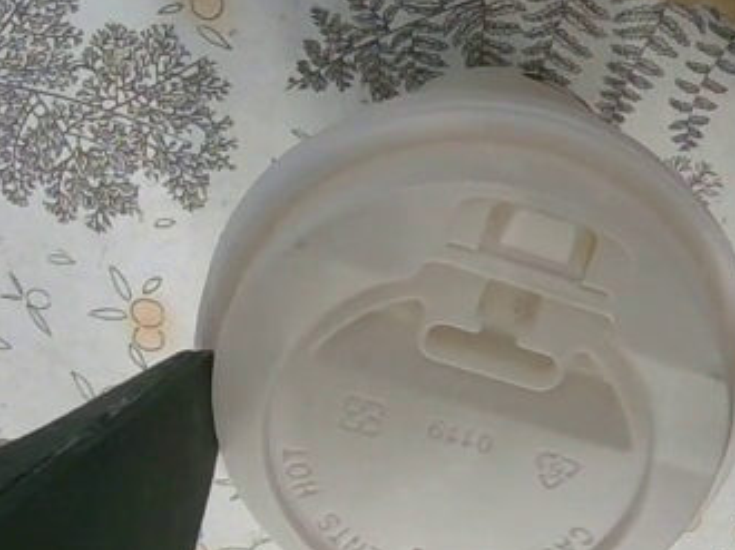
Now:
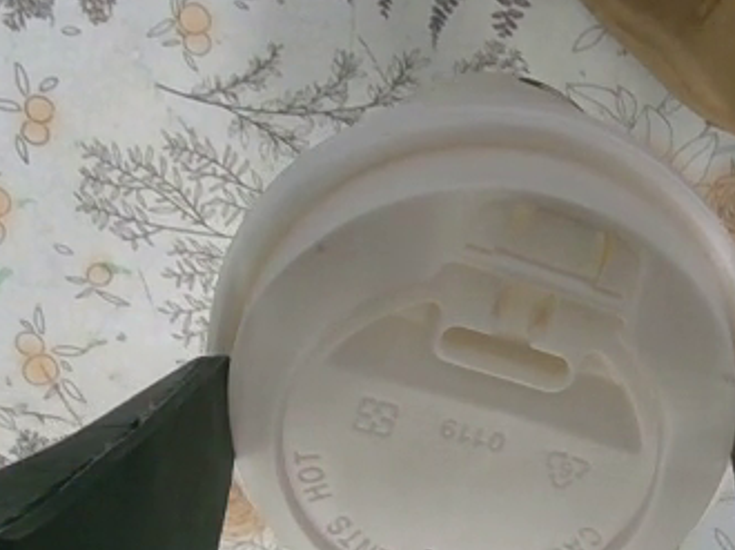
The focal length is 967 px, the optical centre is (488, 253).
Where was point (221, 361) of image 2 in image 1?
on the gripper
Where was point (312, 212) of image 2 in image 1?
moved
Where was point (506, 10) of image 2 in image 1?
[687, 117]
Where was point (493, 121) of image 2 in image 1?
moved
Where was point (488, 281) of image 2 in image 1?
moved
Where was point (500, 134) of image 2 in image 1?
moved
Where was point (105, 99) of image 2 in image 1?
hidden
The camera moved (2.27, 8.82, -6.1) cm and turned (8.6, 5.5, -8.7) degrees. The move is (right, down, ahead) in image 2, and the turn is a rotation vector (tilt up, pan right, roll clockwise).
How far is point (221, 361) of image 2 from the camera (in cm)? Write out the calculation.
In image 1: it moves with the camera, so can't triangulate
Depth by eye ≈ 13.9 cm
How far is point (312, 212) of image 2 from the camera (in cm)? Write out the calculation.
In image 1: it moved, so can't triangulate
Depth by eye ≈ 13.5 cm
